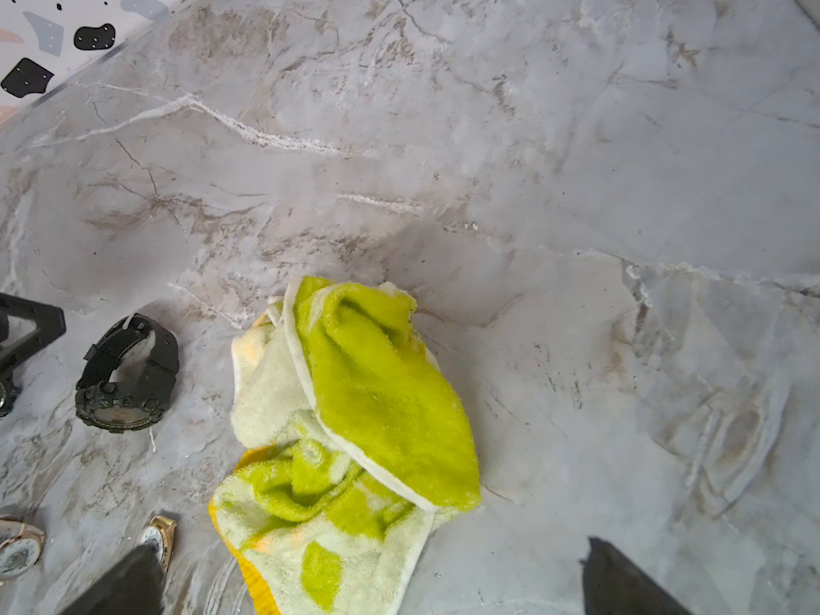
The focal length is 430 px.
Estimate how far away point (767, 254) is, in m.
0.227
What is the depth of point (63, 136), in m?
0.459
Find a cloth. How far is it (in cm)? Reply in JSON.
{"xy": [355, 472], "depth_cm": 24.3}
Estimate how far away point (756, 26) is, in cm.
25.8
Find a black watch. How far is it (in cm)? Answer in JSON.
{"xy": [121, 408], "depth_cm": 30.0}
